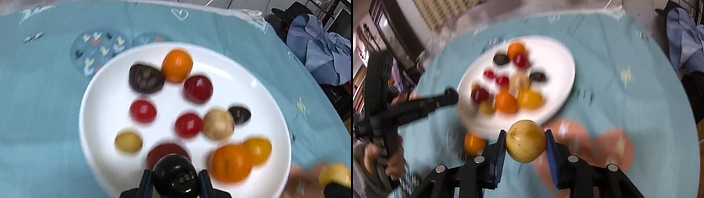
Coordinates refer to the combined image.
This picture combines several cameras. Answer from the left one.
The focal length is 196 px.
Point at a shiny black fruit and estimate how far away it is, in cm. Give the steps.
Location: (175, 182)
Edges: (154, 187), (196, 173)
Size in the image = sqrt((196 - 154)^2 + (187 - 173)^2) = 44 px
Real size: about 2.6 cm
Depth = focal length * real size / size in the image = 196 * 2.6 / 44 = 11.6 cm
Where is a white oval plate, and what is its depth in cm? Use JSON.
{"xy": [98, 101], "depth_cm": 20.6}
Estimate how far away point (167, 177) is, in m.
0.11
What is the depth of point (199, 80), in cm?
23.6
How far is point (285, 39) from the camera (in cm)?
88.1
